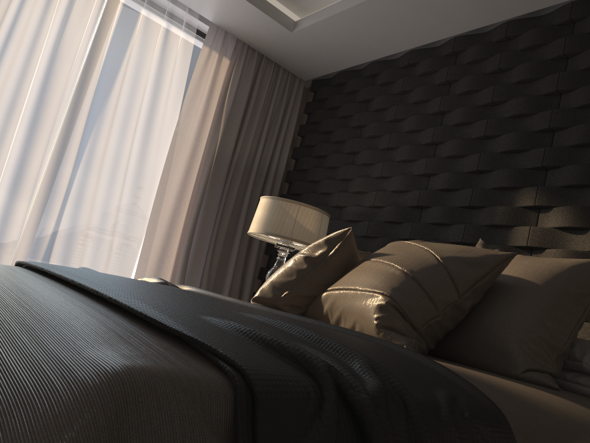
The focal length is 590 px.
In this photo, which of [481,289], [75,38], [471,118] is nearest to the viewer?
[481,289]

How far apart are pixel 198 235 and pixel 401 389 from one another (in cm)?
354

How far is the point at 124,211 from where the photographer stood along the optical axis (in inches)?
161

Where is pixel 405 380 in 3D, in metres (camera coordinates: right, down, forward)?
(0.19, 0.28, 1.02)

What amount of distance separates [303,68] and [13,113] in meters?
2.12

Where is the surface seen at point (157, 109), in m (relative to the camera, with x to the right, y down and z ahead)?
(-0.94, -0.77, 4.13)

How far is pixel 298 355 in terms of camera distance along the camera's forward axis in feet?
2.91

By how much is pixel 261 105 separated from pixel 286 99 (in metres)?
0.26

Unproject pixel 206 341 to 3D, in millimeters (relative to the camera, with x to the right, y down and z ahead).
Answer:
(-126, 171, 867)

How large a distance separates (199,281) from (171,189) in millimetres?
681

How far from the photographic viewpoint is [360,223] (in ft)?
12.4

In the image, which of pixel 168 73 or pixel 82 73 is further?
pixel 168 73

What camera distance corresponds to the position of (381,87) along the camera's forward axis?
405 centimetres

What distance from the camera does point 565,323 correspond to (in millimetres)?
1786

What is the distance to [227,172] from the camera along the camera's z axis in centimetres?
446

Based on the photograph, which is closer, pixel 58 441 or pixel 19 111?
pixel 58 441

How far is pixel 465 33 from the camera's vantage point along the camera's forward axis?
3.57 m

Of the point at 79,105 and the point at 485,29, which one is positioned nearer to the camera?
the point at 485,29

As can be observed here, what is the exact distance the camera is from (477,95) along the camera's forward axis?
3.25m

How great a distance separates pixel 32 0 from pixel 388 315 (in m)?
3.01

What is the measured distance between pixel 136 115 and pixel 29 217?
0.92 metres

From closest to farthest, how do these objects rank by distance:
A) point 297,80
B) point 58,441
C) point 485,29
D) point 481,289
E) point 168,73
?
point 58,441 < point 481,289 < point 485,29 < point 168,73 < point 297,80

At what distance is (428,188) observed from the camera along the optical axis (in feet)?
11.1
